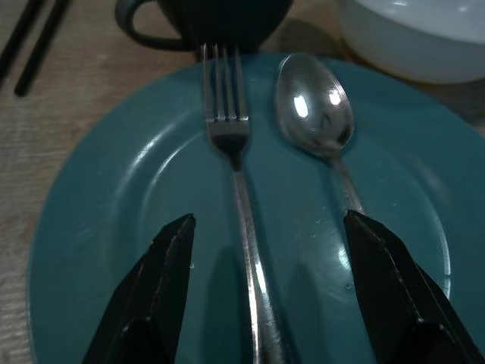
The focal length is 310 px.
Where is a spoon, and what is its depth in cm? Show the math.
Pixel: (315, 113)
Endpoints: (287, 138), (353, 131)
Size in the image = sqrt((353 - 287)**2 + (138 - 131)**2) = 66 px
True size ~ 3.5 cm
Depth = focal length * true size / size in the image = 310 * 3.5 / 66 = 16.4 cm
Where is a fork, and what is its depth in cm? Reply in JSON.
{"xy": [236, 166], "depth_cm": 15.2}
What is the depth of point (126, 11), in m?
0.156
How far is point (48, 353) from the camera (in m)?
0.098
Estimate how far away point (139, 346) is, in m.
0.064
